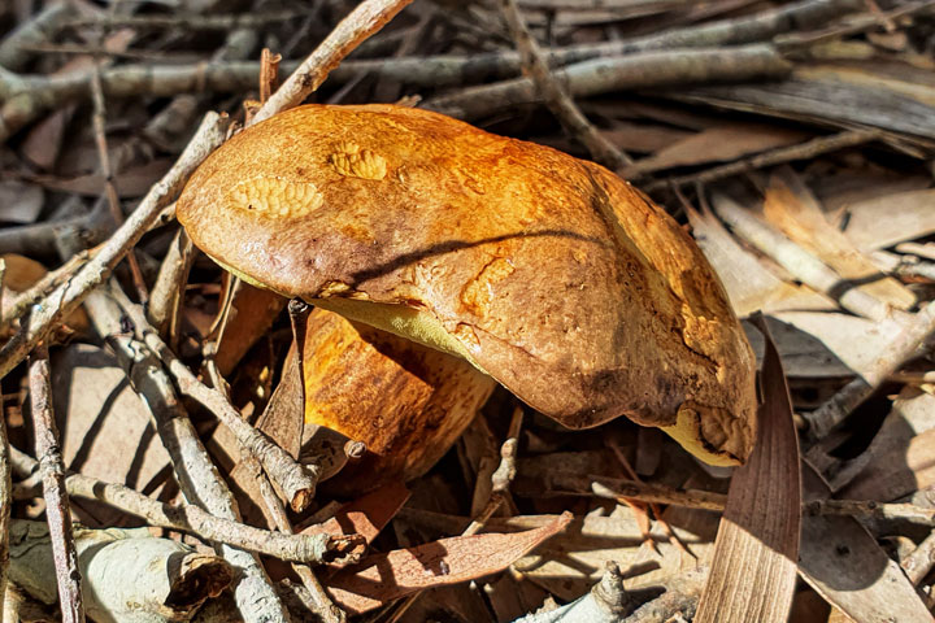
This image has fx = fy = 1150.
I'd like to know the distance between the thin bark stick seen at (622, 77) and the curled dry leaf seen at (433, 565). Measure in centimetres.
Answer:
14.8
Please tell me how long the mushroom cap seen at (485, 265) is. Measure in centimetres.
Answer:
9.1
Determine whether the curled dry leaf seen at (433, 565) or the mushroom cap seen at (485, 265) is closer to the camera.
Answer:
mushroom cap
